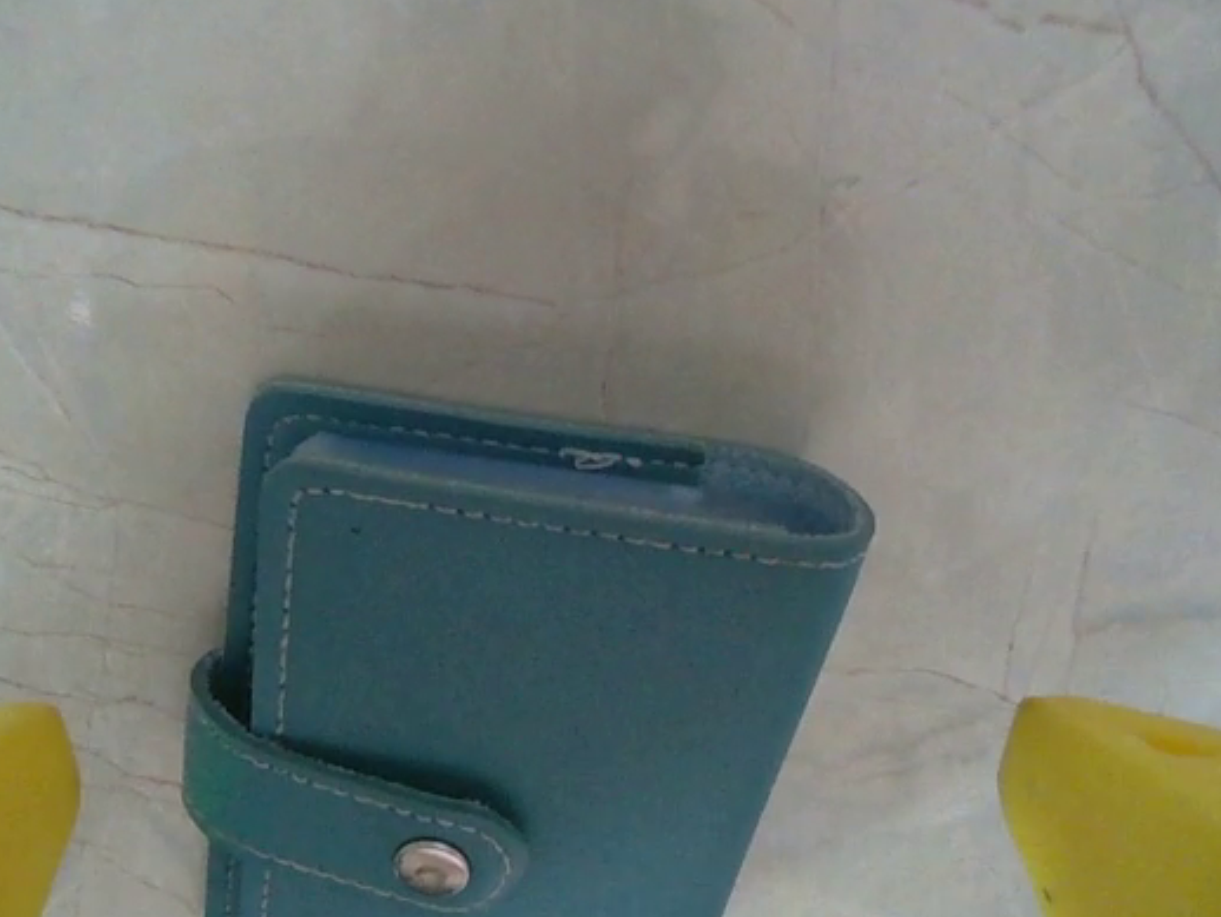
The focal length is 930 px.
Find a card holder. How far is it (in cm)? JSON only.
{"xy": [498, 703], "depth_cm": 11.2}
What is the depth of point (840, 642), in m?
0.136
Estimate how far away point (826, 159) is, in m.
0.107
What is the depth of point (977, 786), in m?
0.152
